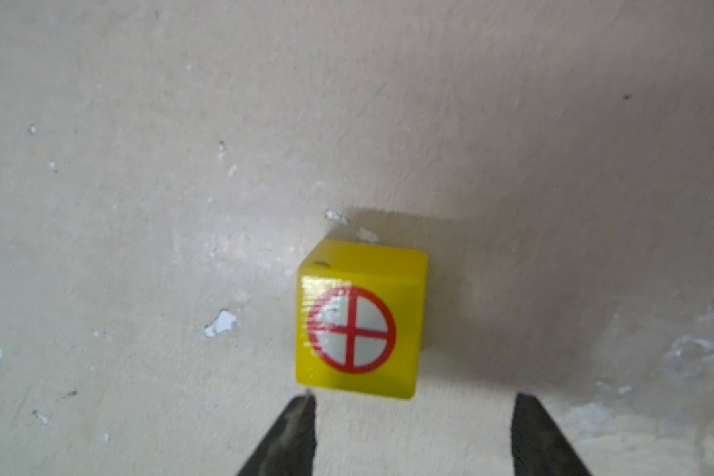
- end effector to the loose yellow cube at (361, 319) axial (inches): 0.6
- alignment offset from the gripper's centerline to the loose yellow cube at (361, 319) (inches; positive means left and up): (+0.4, +0.5)
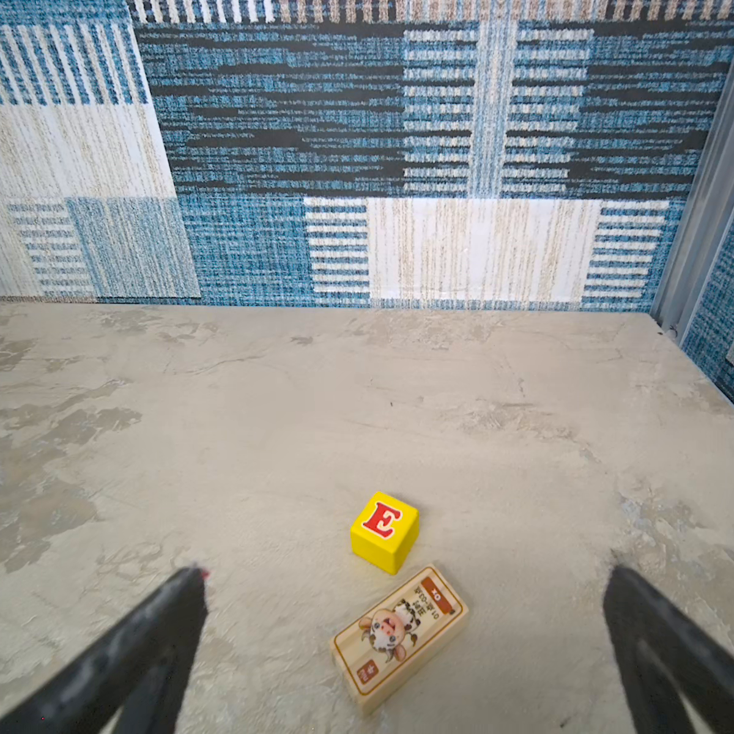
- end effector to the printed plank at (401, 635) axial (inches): 2.0
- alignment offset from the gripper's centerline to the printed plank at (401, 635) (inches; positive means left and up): (+0.0, -3.9)
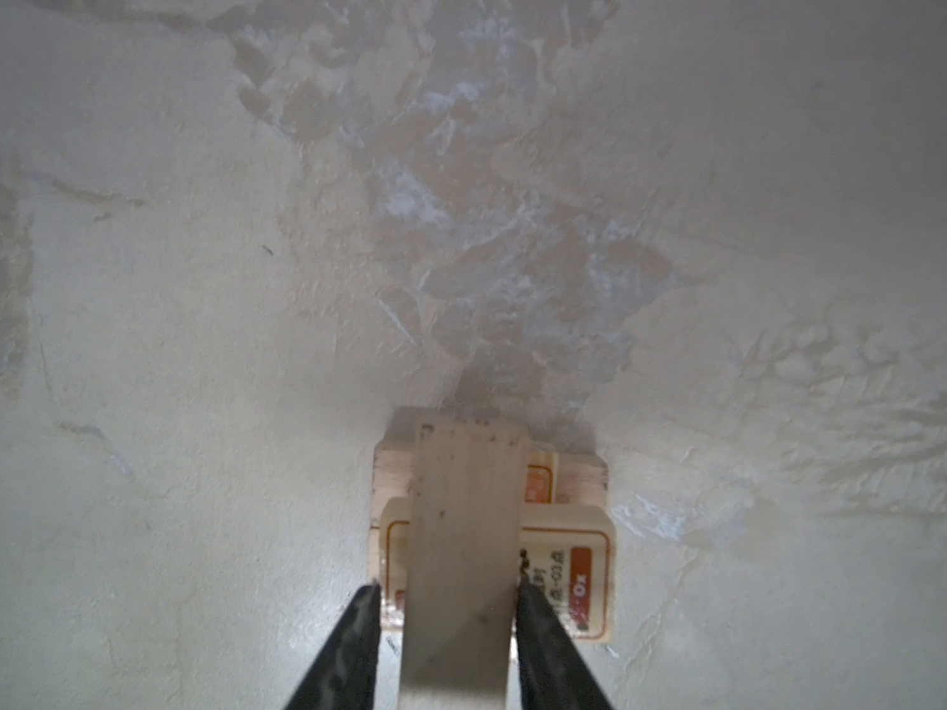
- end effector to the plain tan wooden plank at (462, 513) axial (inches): 0.3
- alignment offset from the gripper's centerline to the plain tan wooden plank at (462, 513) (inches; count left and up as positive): (-0.2, +0.8)
